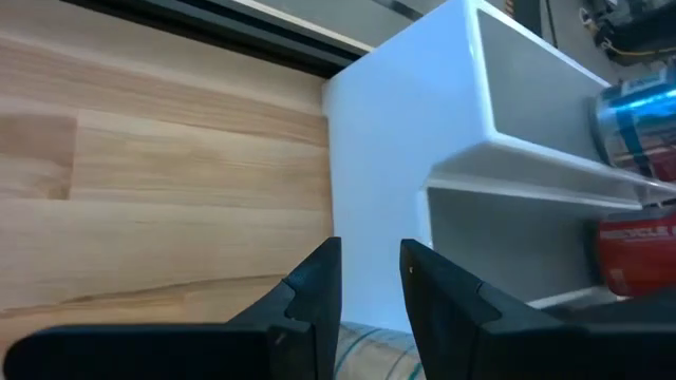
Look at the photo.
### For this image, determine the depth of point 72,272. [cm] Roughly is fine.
Approx. 14 cm.

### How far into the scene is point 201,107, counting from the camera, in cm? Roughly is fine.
Approx. 19 cm.

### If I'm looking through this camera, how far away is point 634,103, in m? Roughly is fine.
Approx. 0.19 m.

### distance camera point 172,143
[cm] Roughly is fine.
Approx. 18 cm.

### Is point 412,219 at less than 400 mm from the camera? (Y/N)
Y.

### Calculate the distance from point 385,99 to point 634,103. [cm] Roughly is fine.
Approx. 14 cm.

